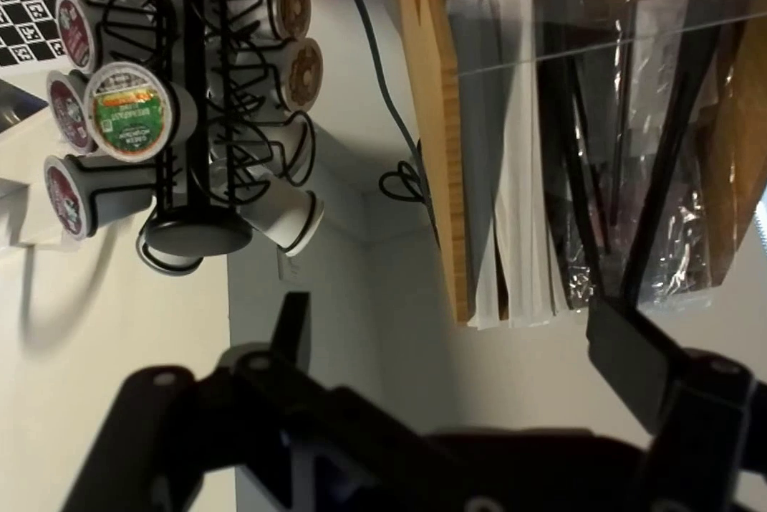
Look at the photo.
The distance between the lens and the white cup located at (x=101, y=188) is 30.5 cm.
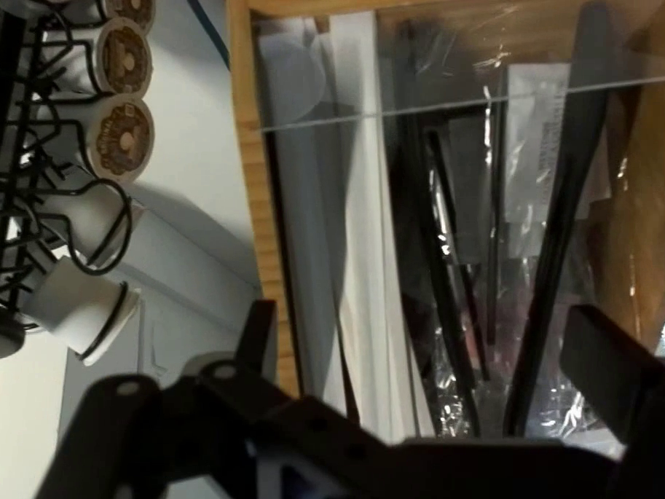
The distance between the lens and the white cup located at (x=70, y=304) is 27.1 cm.
